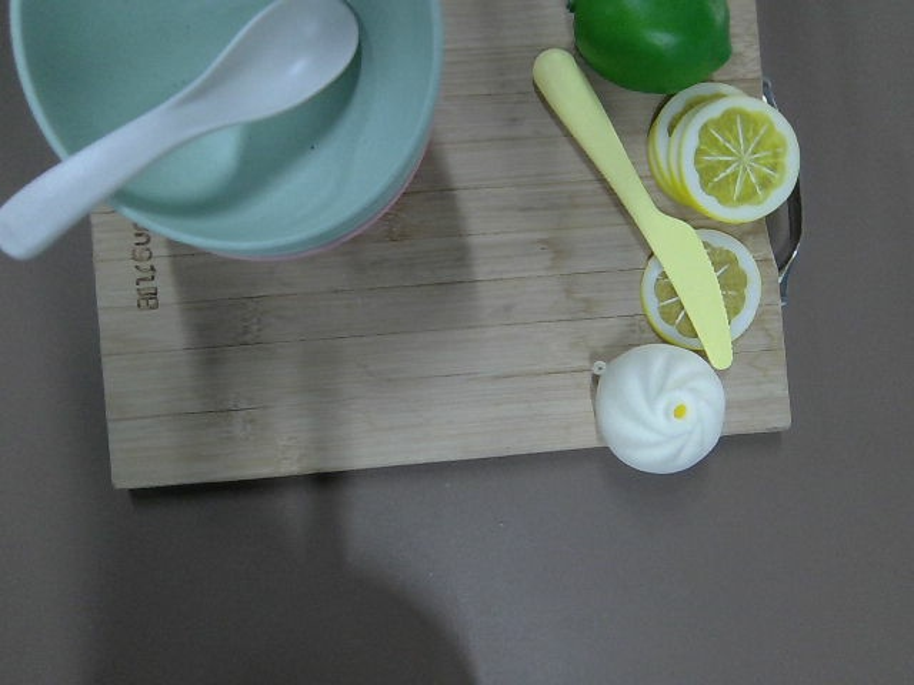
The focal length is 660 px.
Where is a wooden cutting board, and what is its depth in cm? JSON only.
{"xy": [359, 371], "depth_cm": 31.8}
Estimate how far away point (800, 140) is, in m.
0.34
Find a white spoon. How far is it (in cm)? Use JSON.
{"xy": [173, 120], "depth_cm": 22.4}
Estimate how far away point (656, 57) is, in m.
0.29
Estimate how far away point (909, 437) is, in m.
0.34
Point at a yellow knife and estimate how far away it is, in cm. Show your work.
Position in the image: (629, 200)
Edges: (547, 51), (729, 338)
Span in pixels = sqrt((729 - 547)^2 + (338 - 51)^2) = 340 px
Real span ≈ 16.3 cm
Distance = focal length * real span / span in pixels = 660 * 16.3 / 340 = 31.6 cm
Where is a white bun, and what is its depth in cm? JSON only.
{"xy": [660, 407], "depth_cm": 28.7}
